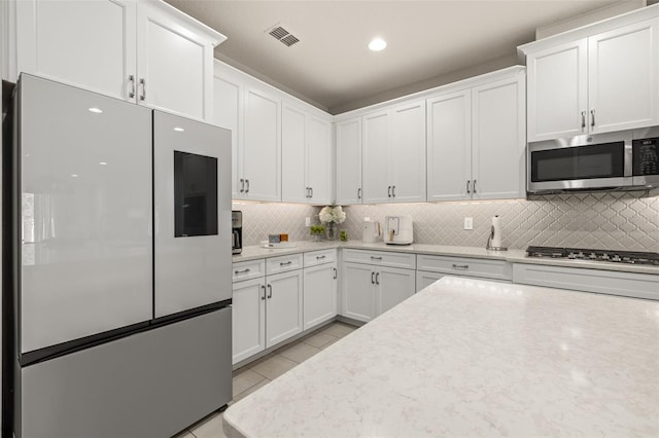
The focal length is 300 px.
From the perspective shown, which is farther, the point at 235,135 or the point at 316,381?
the point at 235,135

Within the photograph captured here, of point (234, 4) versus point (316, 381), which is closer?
point (316, 381)

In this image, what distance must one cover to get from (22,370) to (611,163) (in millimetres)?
3560

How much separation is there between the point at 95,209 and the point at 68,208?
3.7 inches

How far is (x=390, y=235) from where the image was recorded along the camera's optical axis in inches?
130

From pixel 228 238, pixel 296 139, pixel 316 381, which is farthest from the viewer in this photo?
pixel 296 139

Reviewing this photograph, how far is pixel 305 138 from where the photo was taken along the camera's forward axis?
3.42 m

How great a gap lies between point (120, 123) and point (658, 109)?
3.34 meters

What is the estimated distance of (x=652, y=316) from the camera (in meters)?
0.90

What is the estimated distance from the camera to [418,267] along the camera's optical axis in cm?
287

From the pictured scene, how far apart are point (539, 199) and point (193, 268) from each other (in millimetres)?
2963

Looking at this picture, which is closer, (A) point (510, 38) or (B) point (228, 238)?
(B) point (228, 238)

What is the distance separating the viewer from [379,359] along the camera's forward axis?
633mm

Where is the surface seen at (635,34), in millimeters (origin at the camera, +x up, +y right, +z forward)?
(1313, 2176, 2141)

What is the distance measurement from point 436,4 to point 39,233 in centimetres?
275

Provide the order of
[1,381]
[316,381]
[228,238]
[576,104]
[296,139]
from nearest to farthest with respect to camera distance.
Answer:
[316,381] → [1,381] → [228,238] → [576,104] → [296,139]

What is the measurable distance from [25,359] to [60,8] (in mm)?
1591

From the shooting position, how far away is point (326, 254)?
128 inches

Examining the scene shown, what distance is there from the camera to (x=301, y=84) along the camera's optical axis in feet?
11.8

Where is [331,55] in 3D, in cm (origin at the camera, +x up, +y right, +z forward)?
(159, 1, 291)

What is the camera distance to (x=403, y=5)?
2.23 meters

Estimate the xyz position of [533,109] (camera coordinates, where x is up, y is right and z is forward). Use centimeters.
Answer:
(92, 171, 253)

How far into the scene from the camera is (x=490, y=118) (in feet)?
9.06
